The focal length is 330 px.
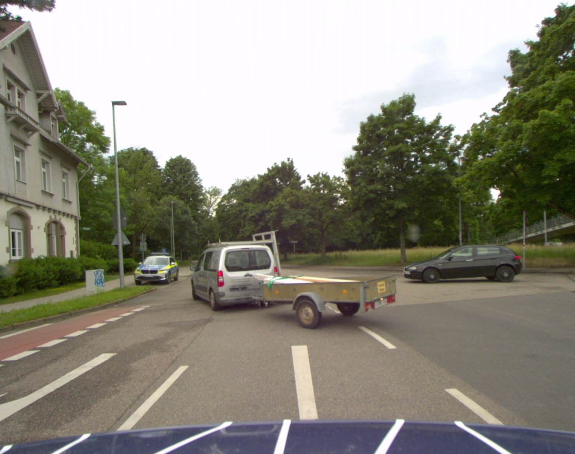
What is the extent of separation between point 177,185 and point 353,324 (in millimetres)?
59589

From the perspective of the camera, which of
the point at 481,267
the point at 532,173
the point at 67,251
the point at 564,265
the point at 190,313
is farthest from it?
the point at 67,251

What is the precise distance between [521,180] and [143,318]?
19.5 metres

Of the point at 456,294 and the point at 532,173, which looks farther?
the point at 532,173

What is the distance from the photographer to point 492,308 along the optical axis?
26.5 feet

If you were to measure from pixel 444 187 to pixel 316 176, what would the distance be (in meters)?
12.6

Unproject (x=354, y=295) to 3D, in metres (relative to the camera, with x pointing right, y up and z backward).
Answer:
(1.18, -1.20, -5.77)

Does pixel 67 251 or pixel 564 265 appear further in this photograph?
pixel 67 251

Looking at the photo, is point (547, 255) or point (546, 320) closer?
point (546, 320)

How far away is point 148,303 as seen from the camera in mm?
12103

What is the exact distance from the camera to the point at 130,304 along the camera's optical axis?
12099 mm

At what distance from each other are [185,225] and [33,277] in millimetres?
38558

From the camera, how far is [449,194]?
71.2 feet

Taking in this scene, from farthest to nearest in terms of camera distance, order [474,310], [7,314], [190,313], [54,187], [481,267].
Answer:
[54,187]
[481,267]
[7,314]
[190,313]
[474,310]

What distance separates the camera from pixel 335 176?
3679 cm

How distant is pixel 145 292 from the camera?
14849mm

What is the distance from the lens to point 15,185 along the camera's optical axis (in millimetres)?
17411

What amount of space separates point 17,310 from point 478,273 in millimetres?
16009

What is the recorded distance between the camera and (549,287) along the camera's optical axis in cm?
1143

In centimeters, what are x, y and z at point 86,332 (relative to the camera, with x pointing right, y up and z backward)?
(-458, -242, -745)

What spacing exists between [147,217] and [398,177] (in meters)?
26.1

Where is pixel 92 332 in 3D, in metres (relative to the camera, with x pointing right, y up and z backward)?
(-4.37, -2.37, -7.33)

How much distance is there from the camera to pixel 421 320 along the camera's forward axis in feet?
23.3
